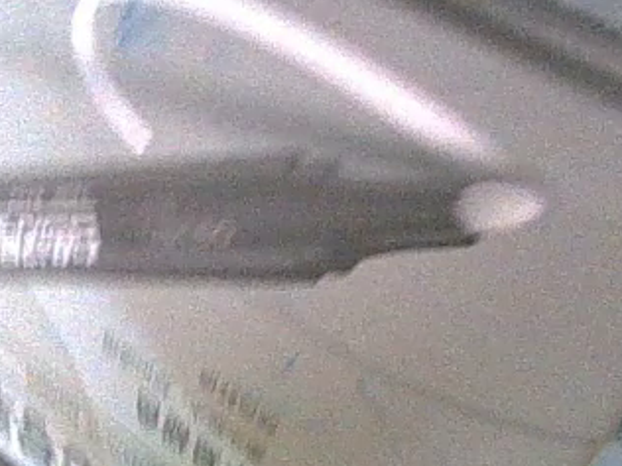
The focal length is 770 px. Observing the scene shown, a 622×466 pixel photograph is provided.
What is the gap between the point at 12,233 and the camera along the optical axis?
3.88 inches

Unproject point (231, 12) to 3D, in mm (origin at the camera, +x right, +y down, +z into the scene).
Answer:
(-8, -22, 75)

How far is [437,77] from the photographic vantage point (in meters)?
0.066

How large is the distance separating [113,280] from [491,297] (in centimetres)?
4.5

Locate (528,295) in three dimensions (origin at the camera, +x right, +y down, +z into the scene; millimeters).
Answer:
(19, 6, 67)

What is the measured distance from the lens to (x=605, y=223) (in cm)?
6.2

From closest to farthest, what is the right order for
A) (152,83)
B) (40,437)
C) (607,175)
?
(607,175) < (152,83) < (40,437)

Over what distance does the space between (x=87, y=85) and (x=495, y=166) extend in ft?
0.155

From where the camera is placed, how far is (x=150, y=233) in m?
0.087

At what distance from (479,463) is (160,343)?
3.9cm

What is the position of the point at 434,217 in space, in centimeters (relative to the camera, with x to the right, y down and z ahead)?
(1.1, -0.1, 6.9)

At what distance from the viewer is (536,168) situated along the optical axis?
2.51 inches

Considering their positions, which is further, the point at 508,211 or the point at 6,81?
the point at 6,81

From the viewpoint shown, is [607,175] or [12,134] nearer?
[607,175]

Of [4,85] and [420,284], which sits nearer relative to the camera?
[420,284]

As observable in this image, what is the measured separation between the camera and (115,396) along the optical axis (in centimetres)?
9.6

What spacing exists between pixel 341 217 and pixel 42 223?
4.2 centimetres

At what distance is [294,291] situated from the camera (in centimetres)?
7.9

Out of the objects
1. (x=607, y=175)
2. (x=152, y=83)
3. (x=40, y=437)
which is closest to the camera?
(x=607, y=175)

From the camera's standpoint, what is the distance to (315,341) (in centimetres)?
7.9

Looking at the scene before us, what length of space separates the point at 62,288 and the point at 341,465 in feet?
0.135

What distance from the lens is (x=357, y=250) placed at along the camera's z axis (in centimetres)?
7.4
